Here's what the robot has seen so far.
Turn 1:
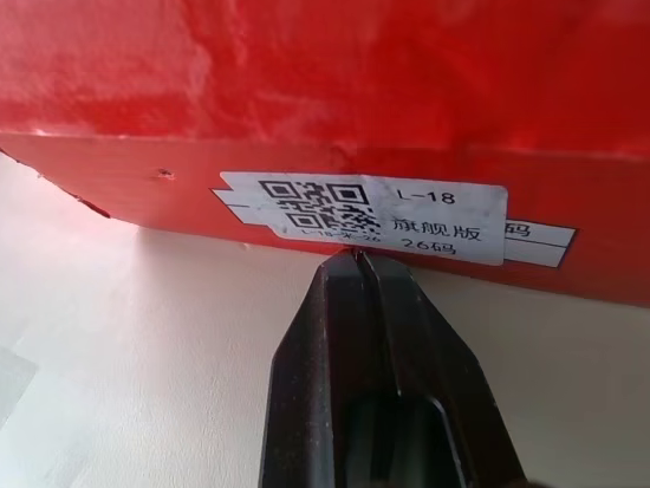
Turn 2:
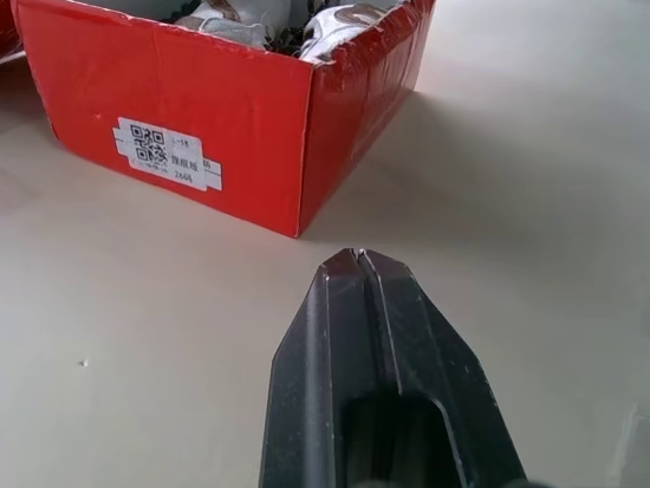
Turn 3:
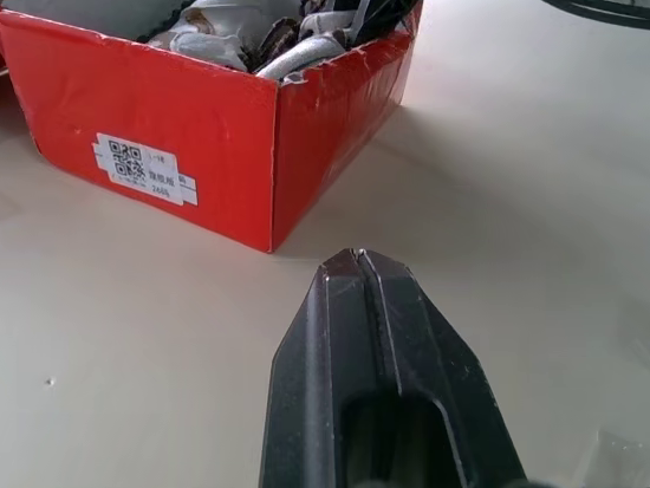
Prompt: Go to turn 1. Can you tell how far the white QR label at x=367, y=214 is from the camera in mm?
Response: approximately 77 millimetres

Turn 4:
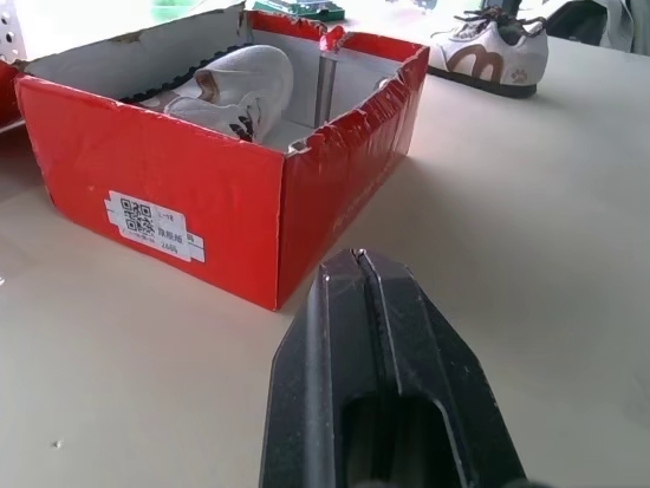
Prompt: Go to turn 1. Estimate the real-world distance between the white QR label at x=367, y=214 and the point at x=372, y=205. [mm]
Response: approximately 4 millimetres

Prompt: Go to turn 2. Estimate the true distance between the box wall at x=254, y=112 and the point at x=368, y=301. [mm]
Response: approximately 113 millimetres

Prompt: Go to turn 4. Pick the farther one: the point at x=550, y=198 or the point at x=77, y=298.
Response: the point at x=550, y=198

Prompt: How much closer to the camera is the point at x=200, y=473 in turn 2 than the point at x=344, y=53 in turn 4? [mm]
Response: 177 millimetres

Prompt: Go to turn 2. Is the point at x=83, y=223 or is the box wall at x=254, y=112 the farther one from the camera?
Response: the point at x=83, y=223

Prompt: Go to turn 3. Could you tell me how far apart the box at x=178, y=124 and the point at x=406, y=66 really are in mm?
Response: approximately 164 millimetres

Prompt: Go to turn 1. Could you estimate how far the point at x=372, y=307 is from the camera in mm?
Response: approximately 71 millimetres

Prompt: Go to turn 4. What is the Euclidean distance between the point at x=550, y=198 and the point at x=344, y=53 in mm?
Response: approximately 162 millimetres

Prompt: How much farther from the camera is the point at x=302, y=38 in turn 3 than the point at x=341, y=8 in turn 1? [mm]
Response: 164 millimetres

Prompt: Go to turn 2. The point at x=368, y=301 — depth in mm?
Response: approximately 71 millimetres

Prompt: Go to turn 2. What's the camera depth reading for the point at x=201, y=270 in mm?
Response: approximately 177 millimetres

